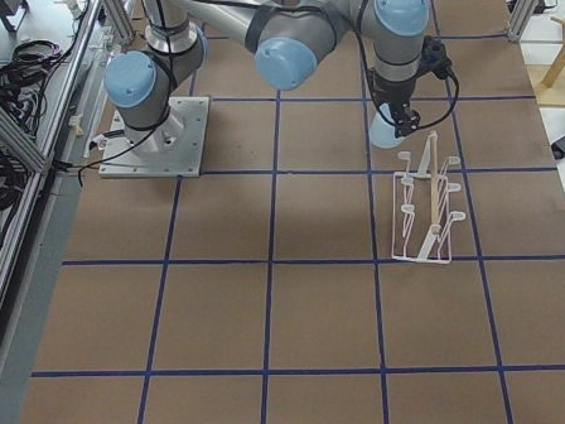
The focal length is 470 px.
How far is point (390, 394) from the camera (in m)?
0.923
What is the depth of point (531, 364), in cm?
94.9
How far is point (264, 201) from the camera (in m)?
1.142
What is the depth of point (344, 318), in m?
0.997
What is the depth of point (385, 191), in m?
1.152
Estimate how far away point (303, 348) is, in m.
0.968
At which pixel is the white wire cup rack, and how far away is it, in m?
(421, 216), 1.116 m
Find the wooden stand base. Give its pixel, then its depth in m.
(556, 82), 1.396 m
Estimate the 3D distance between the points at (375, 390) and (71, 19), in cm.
243.9
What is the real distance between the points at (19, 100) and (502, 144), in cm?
206.1
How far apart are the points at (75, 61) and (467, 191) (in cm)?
203.4
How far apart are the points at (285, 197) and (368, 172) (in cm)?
22.1
